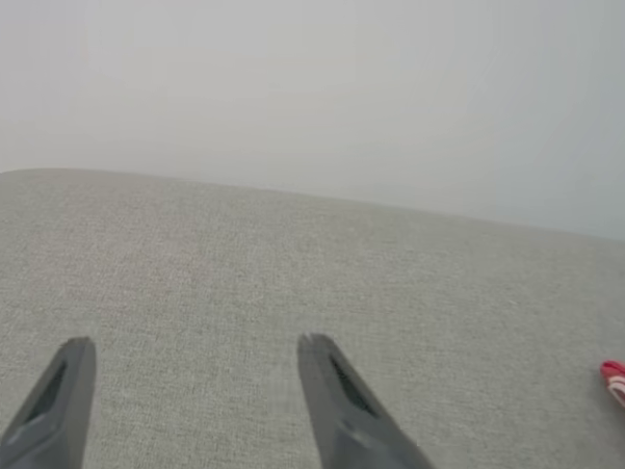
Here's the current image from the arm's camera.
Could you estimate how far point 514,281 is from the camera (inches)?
15.2 in

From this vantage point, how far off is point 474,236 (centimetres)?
44.4 cm

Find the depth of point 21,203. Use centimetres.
40.4 cm

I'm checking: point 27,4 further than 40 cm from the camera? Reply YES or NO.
YES

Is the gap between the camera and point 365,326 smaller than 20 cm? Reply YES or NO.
NO

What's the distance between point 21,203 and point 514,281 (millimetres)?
387 mm

